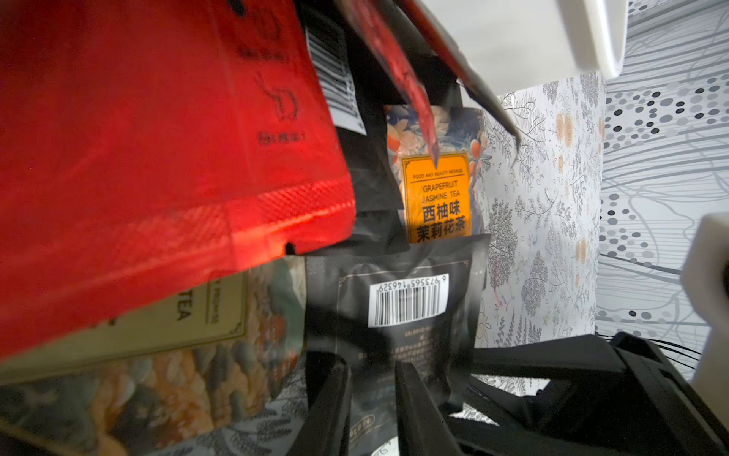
Input: From this vantage point, how far off is the spot at pixel (434, 303) (centimeters)?
Output: About 10.3 centimetres
Input: Depth of the spot at pixel (274, 349) from the viewer (centimeters)?
Output: About 7.2 centimetres
Input: What distance separates the spot at pixel (658, 188) from the camera (centimeters)?
Output: About 49.4 centimetres
